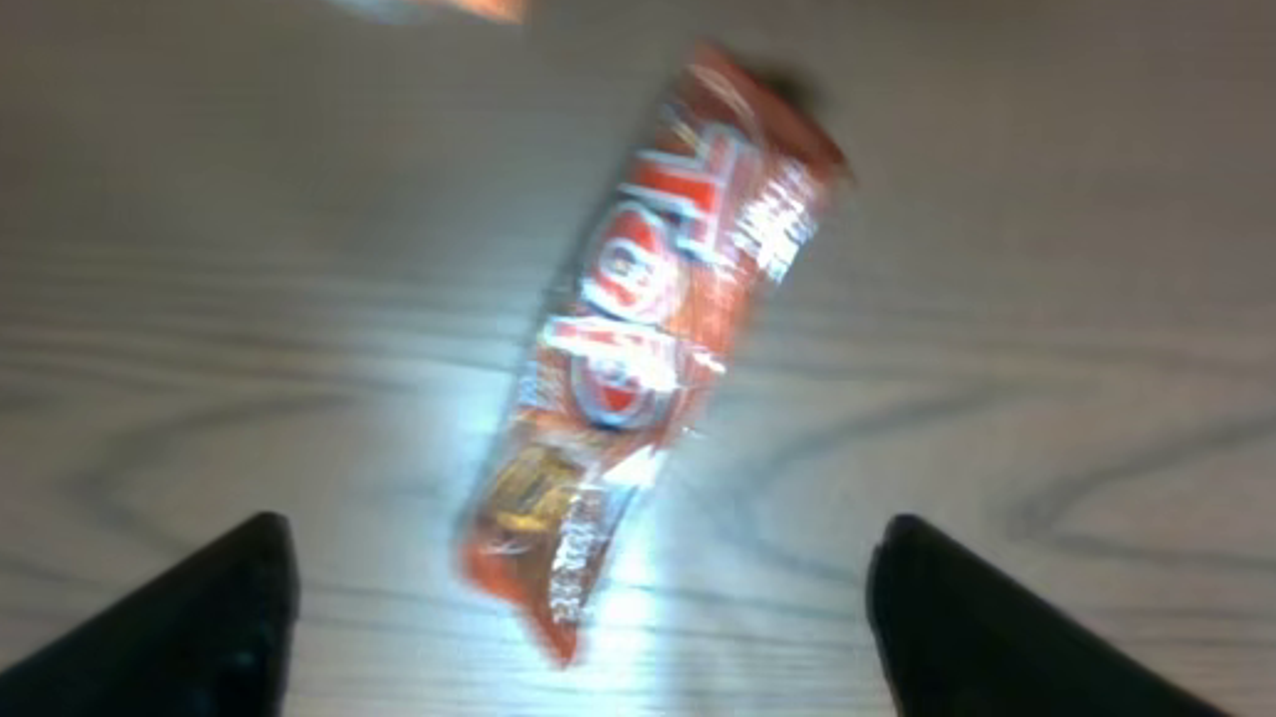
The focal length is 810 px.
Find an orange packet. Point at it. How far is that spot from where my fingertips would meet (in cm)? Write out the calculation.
Where the fingertips would meet: at (577, 557), depth ≈ 9.5 cm
Orange packet: at (706, 226), depth ≈ 20.9 cm
Forward = object depth - fingertip depth = 20.9 - 9.5 = 11.4 cm
Right of the fingertips ≈ 3.2 cm
Down from the fingertips ≈ -4.6 cm
Total distance = sqrt(forward^2 + right^2 + down^2) = sqrt(11.4^2 + 3.2^2 + (-4.6)^2) = 12.7 cm
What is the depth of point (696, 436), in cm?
25.4
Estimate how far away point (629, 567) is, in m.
0.268
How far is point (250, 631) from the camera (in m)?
0.084
